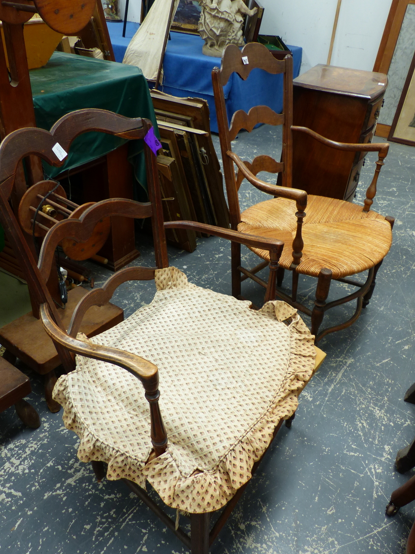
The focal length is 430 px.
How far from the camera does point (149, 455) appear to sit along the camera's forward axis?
1.01 meters

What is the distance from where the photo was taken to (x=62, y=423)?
1687 millimetres

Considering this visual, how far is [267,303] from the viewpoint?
1443 mm

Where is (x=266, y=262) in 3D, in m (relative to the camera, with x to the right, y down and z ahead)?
(0.31, -0.08, 2.28)

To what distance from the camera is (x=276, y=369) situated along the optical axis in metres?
1.23

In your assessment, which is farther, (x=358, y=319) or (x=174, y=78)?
(x=174, y=78)

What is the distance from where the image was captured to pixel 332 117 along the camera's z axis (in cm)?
247

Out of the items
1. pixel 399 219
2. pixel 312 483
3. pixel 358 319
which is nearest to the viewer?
pixel 312 483

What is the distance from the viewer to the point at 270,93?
494 centimetres

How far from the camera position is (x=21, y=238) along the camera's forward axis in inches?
41.7

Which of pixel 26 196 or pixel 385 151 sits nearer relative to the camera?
pixel 26 196

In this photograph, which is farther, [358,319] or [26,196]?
[358,319]

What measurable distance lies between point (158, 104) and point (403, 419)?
237cm

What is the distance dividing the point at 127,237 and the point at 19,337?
3.21 feet

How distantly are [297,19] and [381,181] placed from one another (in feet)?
8.24

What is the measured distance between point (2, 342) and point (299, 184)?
188 cm

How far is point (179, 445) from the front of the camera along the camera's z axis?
1.04 meters

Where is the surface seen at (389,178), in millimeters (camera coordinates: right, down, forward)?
(1667, -901, 3977)

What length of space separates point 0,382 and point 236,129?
4.65 feet

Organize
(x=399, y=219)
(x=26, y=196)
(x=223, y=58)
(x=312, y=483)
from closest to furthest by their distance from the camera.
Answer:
1. (x=26, y=196)
2. (x=312, y=483)
3. (x=223, y=58)
4. (x=399, y=219)

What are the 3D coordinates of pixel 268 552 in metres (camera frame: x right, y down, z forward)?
(0.19, 0.85, 1.30)

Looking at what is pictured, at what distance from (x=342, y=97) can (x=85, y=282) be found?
5.73 ft

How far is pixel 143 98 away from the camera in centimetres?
233
